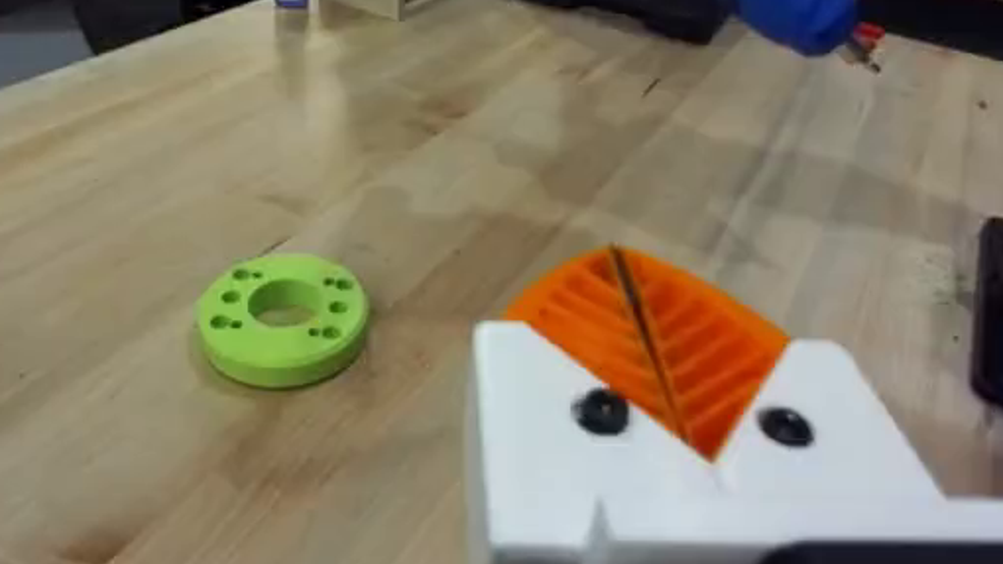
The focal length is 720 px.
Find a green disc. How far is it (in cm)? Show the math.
Pixel: (284, 305)
Edges: (197, 320), (366, 320)
Span in pixels = 366 - 197 = 169 px
Actual span ≈ 8.7 cm
Depth = focal length · actual span / span in pixels = 720 · 8.7 / 169 = 37.1 cm
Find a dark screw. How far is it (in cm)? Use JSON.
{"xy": [598, 409], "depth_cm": 11.0}
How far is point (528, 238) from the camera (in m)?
0.479
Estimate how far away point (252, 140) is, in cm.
55.4
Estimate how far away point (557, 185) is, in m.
0.533
